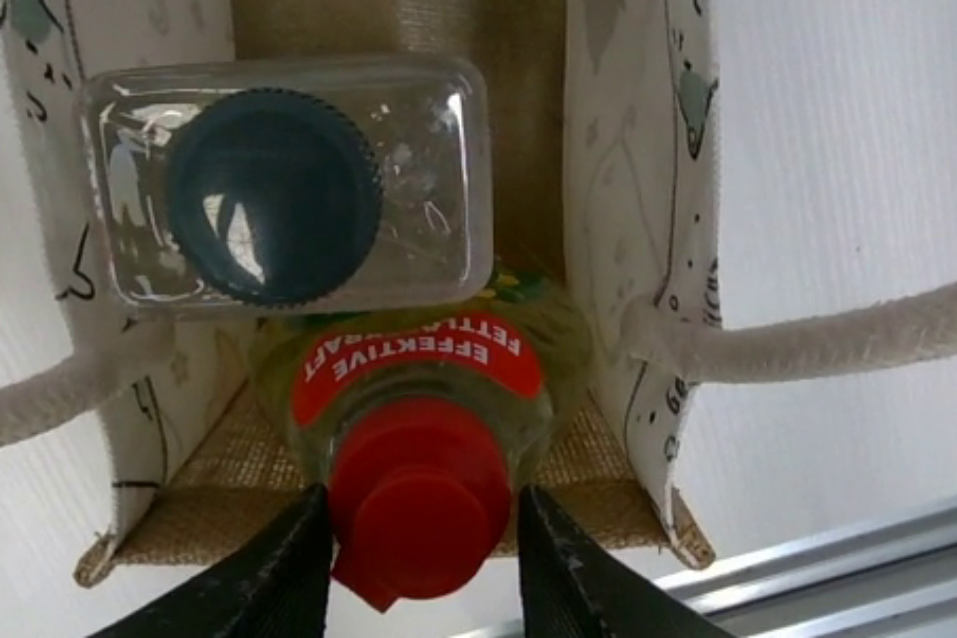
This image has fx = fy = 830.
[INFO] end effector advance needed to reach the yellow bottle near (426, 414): 0.8 centimetres.
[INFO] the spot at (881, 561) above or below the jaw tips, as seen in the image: Below.
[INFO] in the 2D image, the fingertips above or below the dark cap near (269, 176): Below.
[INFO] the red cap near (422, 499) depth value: 13.2 centimetres.
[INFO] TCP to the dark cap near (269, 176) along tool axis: 2.7 centimetres.
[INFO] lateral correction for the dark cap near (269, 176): Left by 2.3 centimetres.
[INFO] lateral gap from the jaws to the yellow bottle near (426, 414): Right by 0.1 centimetres.
